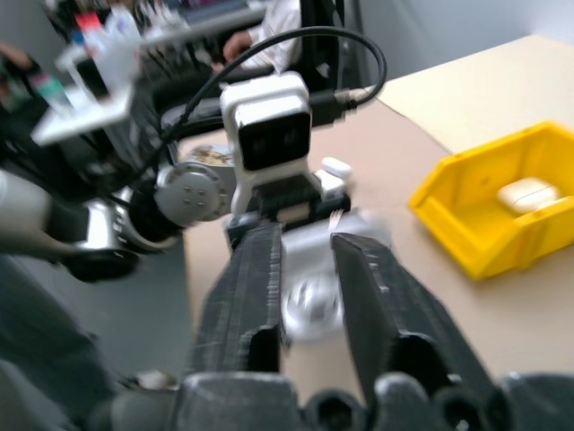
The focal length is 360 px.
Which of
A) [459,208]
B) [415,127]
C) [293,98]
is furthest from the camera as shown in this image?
[415,127]

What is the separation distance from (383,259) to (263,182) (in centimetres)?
15.5

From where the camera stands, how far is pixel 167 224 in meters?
0.320

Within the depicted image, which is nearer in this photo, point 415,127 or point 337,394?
point 337,394

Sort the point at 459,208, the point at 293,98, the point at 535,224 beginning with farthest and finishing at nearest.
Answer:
the point at 459,208 > the point at 535,224 > the point at 293,98

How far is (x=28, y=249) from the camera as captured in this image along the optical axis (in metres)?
0.292

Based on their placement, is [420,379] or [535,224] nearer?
[420,379]

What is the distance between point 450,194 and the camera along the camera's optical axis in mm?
380

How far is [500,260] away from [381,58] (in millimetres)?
209

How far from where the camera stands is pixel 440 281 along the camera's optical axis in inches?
13.77

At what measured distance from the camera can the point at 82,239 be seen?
1.045ft

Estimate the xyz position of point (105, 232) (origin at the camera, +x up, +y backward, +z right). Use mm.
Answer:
(-16, -325, -163)

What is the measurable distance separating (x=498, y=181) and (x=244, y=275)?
408 millimetres

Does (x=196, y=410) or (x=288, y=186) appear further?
(x=288, y=186)

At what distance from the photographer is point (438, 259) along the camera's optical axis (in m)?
0.371

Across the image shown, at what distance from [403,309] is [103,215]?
330 mm

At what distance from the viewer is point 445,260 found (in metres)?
0.367

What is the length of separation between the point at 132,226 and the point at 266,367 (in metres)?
0.289

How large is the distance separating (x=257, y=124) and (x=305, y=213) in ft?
0.217

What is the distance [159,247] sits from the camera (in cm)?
33.9

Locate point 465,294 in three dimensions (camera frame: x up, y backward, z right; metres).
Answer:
(-0.075, -0.335, 0.172)

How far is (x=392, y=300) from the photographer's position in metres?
0.066

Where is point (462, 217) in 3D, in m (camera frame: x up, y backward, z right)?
(-0.003, -0.389, 0.197)
